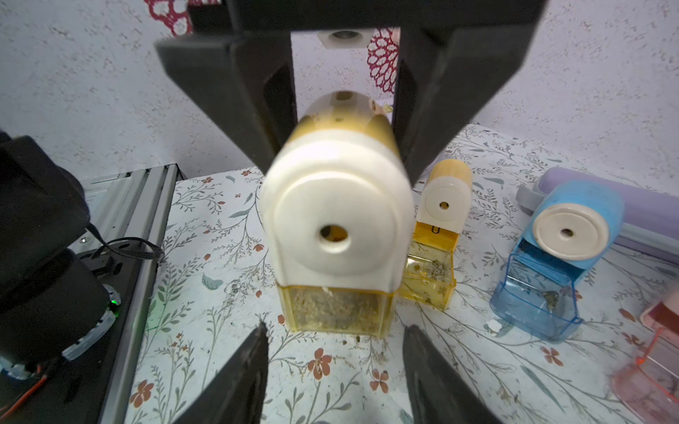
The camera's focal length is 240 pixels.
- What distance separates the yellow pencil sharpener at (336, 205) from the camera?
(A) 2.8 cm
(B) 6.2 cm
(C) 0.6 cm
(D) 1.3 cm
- B
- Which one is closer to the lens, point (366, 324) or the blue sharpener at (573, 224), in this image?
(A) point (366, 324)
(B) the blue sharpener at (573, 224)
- A
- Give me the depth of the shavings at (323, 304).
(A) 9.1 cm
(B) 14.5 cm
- A
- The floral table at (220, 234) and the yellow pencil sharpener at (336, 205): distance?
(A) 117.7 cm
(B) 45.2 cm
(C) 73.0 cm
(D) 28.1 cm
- D
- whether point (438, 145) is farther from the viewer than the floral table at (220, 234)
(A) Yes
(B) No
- B
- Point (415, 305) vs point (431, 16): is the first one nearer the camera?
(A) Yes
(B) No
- B
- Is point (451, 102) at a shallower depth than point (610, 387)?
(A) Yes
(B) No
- A
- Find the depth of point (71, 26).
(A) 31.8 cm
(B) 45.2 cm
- A
